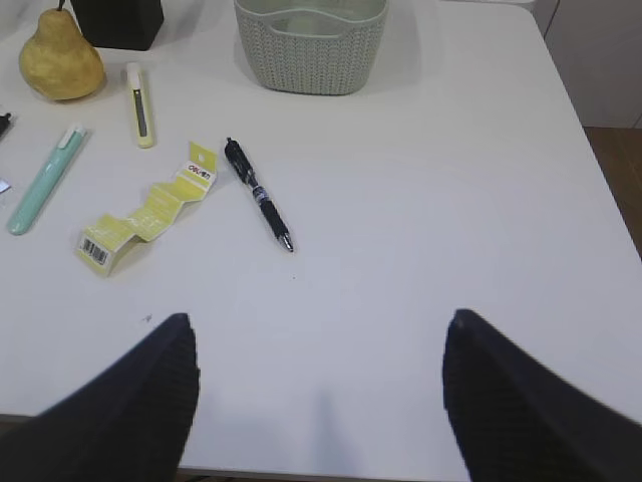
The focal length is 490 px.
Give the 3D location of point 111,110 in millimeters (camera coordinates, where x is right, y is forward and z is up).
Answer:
(-215, 504, 113)

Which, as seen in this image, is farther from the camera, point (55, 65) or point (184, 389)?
point (55, 65)

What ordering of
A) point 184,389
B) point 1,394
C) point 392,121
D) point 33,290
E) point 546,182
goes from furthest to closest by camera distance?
point 392,121
point 546,182
point 33,290
point 1,394
point 184,389

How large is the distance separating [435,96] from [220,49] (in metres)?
0.256

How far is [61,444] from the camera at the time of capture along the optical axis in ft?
0.223

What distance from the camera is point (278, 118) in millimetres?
506

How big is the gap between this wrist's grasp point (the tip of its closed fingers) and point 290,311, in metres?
0.253

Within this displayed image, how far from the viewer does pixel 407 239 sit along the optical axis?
1.366 ft

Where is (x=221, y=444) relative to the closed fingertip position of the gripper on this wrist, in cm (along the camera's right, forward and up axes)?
(-6.3, 18.9, -11.3)

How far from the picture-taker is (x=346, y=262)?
39.9cm

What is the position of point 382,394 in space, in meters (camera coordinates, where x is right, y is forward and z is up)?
(0.040, 0.334, -0.116)

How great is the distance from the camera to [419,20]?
0.634 m

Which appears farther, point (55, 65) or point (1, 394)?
point (55, 65)

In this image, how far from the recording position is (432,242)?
0.415 metres

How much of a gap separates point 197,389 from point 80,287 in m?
0.302

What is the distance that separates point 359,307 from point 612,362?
7.20 inches

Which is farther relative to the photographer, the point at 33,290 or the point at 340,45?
the point at 340,45

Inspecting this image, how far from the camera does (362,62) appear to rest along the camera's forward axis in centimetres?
49.8

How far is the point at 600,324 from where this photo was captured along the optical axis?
1.223 ft

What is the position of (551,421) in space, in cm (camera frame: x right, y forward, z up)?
(3.4, 7.3, -2.9)

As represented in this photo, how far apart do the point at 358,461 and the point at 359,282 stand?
12.9cm

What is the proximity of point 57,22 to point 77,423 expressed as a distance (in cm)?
49.2

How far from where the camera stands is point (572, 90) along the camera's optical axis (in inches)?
63.36

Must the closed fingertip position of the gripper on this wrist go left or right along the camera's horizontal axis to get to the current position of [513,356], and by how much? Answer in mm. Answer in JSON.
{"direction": "right", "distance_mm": 37}

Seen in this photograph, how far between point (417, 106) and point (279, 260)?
242mm

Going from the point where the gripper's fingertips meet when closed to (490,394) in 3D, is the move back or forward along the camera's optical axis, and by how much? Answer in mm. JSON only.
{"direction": "back", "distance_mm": 28}

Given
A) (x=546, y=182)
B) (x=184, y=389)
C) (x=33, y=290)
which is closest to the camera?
(x=184, y=389)
